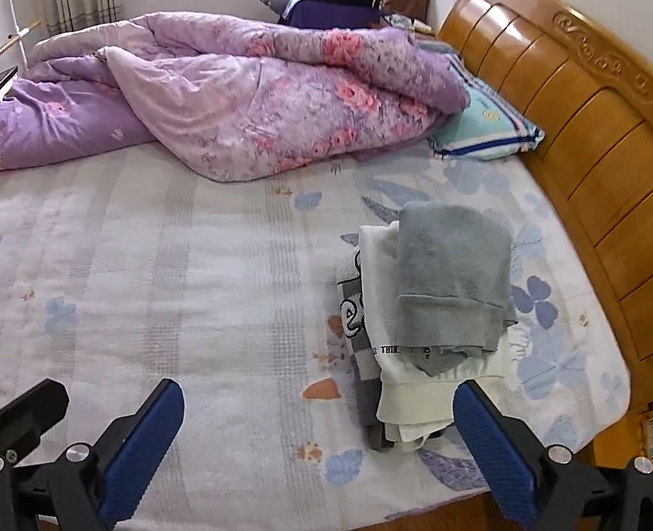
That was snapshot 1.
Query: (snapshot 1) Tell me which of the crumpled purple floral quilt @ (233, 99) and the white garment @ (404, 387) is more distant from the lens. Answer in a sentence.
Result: My answer is the crumpled purple floral quilt.
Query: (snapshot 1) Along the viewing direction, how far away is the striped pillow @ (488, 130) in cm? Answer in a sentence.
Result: The camera is 93.4 cm from the striped pillow @ (488, 130).
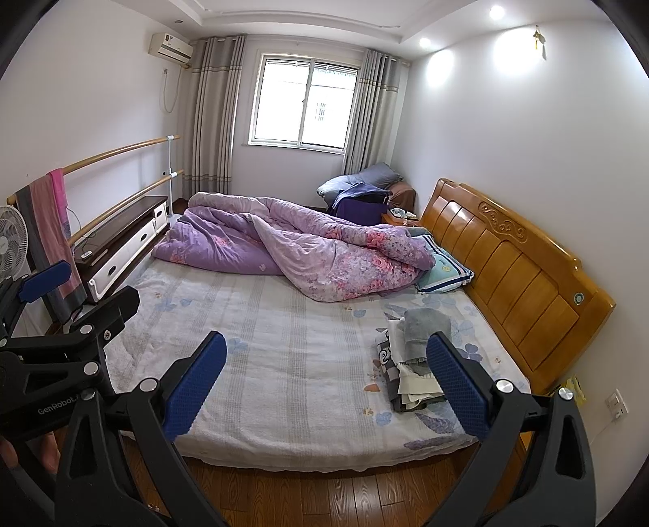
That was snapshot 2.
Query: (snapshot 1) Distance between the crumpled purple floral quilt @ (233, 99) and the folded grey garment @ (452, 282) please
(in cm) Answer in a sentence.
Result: The distance is about 67.5 cm.
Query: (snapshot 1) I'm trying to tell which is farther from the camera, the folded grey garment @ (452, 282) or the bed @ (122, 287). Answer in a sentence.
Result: The bed is further away.
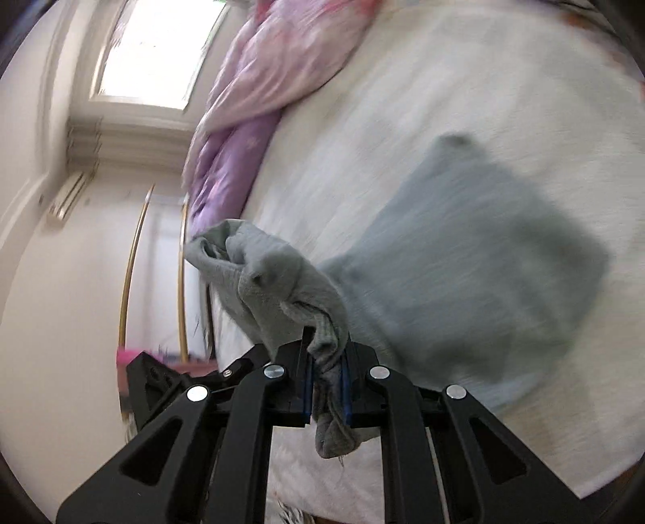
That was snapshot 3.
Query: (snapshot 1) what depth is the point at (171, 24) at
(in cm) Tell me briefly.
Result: Around 97.2 cm.
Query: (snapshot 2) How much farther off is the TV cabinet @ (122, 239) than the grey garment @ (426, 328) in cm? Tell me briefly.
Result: Roughly 80.7 cm farther from the camera.
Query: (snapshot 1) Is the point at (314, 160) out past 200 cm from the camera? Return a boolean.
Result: False
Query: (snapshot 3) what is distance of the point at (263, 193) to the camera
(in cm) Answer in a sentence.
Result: It's roughly 69.9 cm from the lens.
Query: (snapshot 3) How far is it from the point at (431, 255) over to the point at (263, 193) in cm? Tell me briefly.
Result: Estimated: 61.8 cm.
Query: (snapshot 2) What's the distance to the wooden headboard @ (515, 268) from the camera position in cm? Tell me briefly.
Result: Somewhere near 107.5 cm.
